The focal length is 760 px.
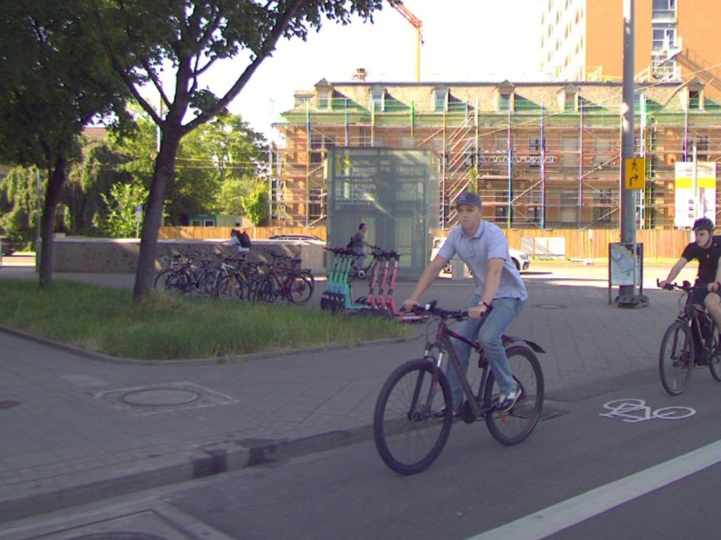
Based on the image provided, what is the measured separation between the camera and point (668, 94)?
199 ft

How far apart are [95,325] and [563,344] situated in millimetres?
6419

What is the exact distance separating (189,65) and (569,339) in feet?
24.3

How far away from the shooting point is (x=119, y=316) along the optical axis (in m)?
11.6

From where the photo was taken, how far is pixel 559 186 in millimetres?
60039

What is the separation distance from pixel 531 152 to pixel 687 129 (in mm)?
12059

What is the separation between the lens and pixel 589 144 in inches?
2352

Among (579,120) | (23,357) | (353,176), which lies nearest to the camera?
(23,357)

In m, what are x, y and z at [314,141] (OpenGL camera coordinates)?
(-3.69, 9.82, -59.66)

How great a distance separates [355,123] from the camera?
5952cm

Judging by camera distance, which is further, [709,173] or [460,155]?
[460,155]

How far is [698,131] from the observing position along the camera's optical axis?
191 ft

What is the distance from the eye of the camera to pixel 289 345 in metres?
9.37

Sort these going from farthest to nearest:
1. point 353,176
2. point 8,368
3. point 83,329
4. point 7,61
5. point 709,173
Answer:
point 709,173 > point 353,176 > point 7,61 > point 83,329 > point 8,368

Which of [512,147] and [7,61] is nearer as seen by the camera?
[7,61]

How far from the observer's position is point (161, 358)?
327 inches

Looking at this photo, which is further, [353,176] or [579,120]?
[579,120]

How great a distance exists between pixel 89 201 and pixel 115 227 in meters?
3.24

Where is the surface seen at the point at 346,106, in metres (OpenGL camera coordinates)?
(-1.08, 12.45, -59.42)

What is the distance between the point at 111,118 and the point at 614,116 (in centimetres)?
5024

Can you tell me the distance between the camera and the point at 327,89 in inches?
2403

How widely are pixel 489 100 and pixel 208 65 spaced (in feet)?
158

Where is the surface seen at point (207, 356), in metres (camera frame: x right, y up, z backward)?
(-1.69, -0.92, -8.46)
